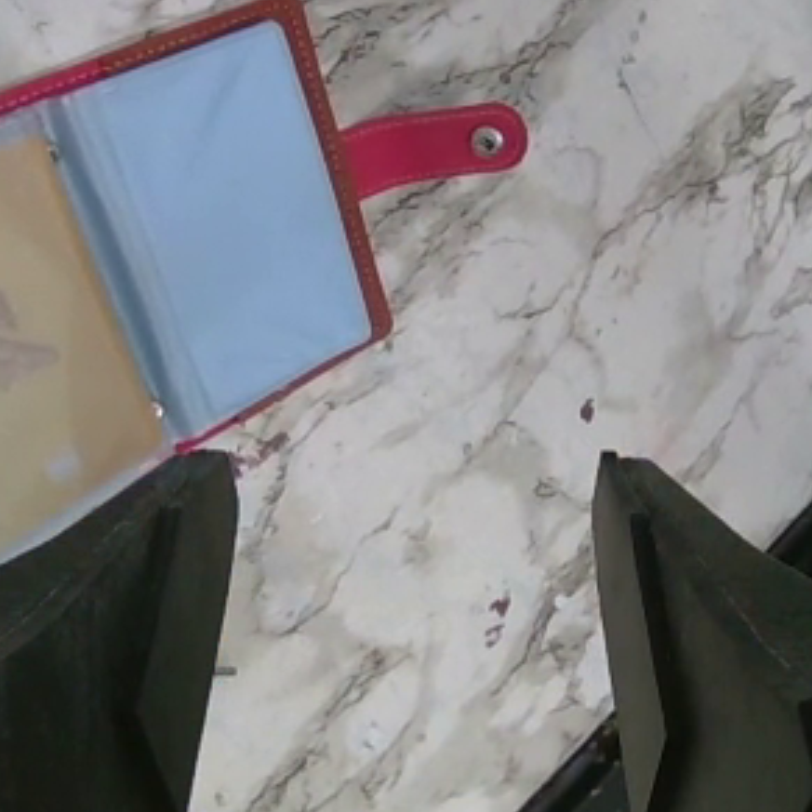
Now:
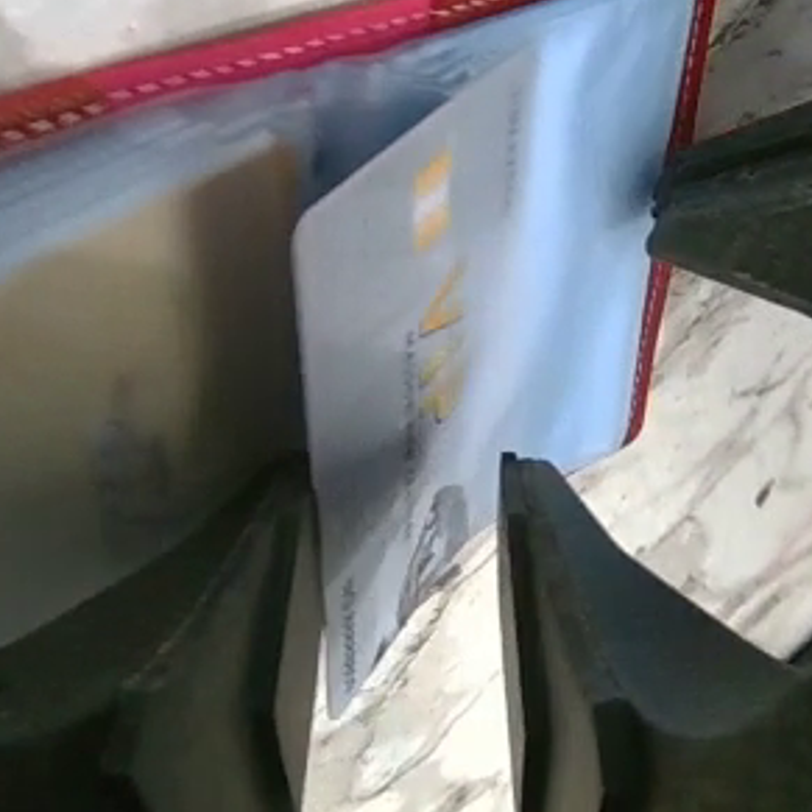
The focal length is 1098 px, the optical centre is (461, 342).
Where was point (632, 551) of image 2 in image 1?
[457, 446]
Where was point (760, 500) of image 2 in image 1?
[586, 416]
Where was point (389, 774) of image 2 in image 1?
[293, 616]
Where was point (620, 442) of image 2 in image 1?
[371, 337]
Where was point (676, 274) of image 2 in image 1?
[388, 218]
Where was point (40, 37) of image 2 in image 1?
out of view
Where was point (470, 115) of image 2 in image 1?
[139, 100]
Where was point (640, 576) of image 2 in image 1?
on the gripper
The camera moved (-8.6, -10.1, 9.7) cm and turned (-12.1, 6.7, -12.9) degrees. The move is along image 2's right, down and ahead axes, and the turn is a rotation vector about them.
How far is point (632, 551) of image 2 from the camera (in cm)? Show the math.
Same point in image 1: (457, 446)
Lens distortion: small
Without the rotation = (457, 446) rotated by (12.1, -6.7, 12.9) degrees = (331, 197)
Shift in y = 197 - 551 = -354 px
Pixels from centre = 197 - 342 = -145 px
Depth = (focal length * move down - pixels from centre * move ahead) / shift = (1098 * (-10.1) - (-145) * 9.7) / (-354) = (-11089.8 - (-1406.5)) / (-354) = -9683.3 / (-354) = 27.4 cm
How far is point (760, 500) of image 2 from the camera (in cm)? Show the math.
Same point in image 1: (586, 416)
Lens distortion: small
Without the rotation = (586, 416) rotated by (12.1, -6.7, 12.9) degrees = (465, 197)
Shift in y = 197 - 500 = -303 px
Pixels from centre = 197 - 342 = -145 px
Depth = (focal length * move down - pixels from centre * move ahead) / shift = (1098 * (-10.1) - (-145) * 9.7) / (-303) = (-11089.8 - (-1406.5)) / (-303) = -9683.3 / (-303) = 32.0 cm
